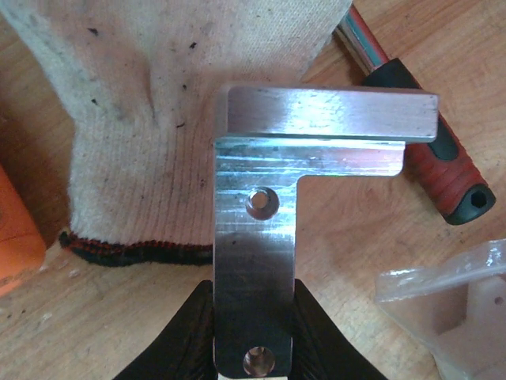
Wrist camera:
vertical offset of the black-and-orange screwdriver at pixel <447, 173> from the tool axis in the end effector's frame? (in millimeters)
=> 25 mm up
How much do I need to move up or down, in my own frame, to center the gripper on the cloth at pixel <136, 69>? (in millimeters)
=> 62 mm up
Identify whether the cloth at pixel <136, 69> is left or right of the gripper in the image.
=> left
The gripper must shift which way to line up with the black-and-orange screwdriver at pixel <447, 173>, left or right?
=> right
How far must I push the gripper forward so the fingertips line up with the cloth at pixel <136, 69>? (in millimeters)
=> about 43 mm
